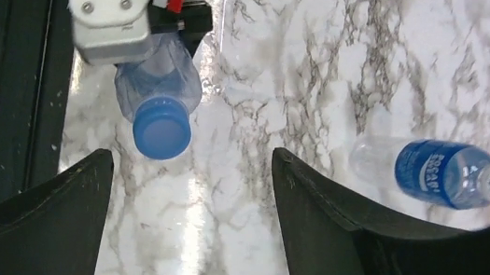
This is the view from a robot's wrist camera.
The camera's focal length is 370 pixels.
<question>As a diptych made by cutting this image in two, which panel omits the blue cap located at <161, 125>, right or left?</question>
<answer>right</answer>
<question>Would turning the camera to the right make the blue cap located at <161, 125> drift toward the edge of the frame?</question>
<answer>yes</answer>
<question>Starting at the camera, which would the arm touch after the shorter straight move, the blue cap located at <161, 125> or the bottle located at <451, 174>?</question>
<answer>the blue cap</answer>
